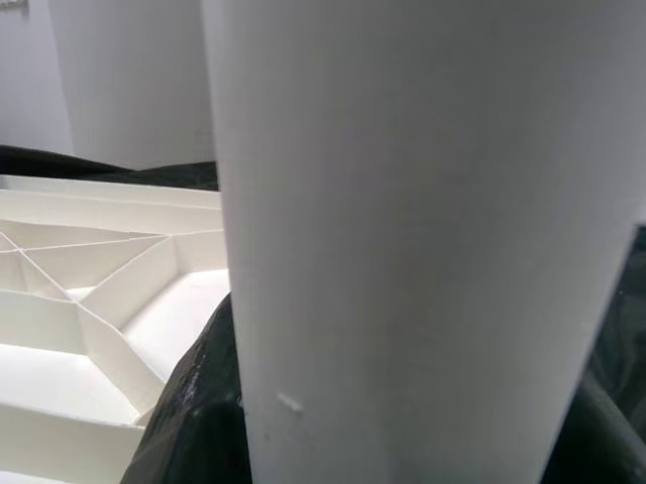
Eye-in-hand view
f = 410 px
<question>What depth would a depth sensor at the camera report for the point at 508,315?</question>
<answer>53mm</answer>
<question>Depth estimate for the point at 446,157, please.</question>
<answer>45mm</answer>
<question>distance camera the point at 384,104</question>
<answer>44mm</answer>
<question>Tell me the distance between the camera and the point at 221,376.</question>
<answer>61mm</answer>
